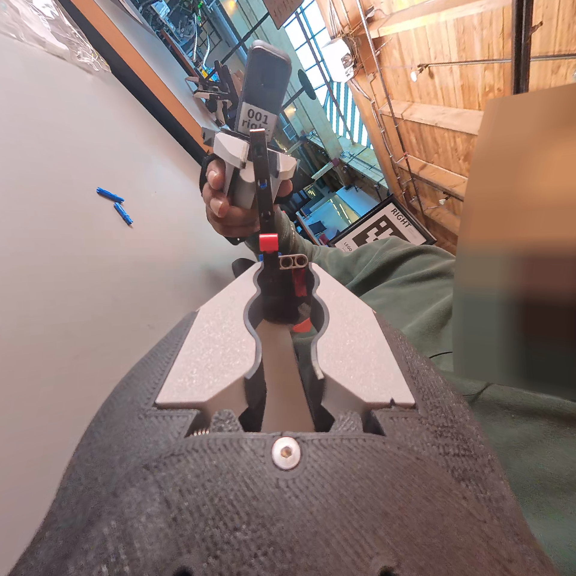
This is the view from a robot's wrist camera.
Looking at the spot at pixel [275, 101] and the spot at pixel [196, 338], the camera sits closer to the spot at pixel [196, 338].
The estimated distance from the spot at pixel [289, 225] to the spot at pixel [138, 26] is 91 cm.
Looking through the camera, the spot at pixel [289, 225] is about 43 cm away.
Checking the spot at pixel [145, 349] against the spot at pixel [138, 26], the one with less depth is the spot at pixel [145, 349].
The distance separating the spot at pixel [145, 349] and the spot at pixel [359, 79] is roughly 597 cm.
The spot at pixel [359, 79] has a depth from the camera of 447 cm.
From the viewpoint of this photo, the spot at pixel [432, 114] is 377 cm away.
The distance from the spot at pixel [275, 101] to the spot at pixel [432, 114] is 488 cm.
